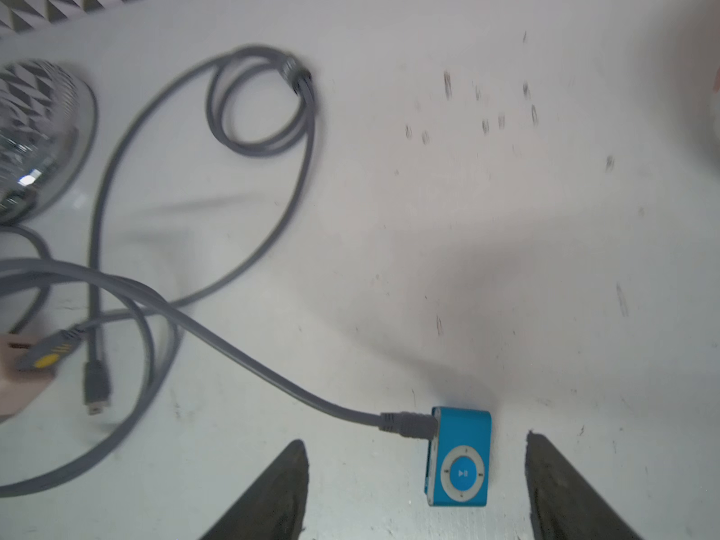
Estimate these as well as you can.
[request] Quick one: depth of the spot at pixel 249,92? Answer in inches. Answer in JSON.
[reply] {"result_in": 10.4}
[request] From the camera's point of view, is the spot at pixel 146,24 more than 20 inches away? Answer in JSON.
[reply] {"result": false}
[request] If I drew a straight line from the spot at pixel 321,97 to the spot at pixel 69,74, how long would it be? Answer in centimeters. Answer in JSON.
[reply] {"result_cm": 24.5}
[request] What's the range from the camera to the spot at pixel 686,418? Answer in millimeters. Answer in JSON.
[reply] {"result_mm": 130}
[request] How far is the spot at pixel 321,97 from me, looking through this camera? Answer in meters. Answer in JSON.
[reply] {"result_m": 0.243}
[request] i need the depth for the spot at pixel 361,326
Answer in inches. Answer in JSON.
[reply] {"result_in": 7.3}
